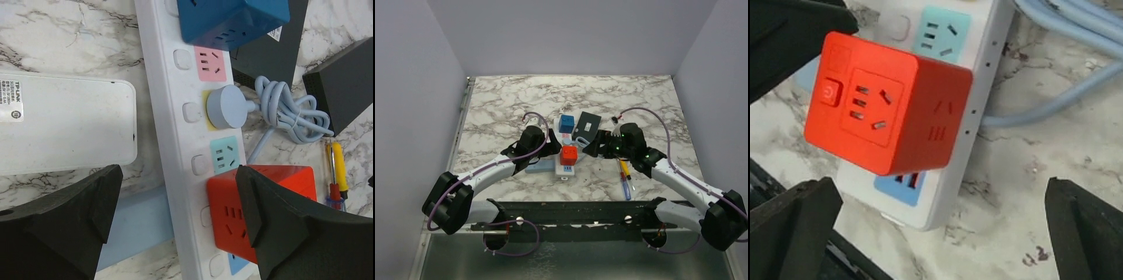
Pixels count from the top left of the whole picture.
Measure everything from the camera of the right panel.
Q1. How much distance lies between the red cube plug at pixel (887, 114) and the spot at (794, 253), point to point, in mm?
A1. 91 mm.

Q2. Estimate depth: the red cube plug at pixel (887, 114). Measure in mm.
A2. 203 mm.

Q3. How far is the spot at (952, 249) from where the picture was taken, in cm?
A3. 32 cm.

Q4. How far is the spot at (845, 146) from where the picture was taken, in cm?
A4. 21 cm.

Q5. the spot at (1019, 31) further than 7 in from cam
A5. Yes.

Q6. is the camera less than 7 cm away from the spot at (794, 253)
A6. No.

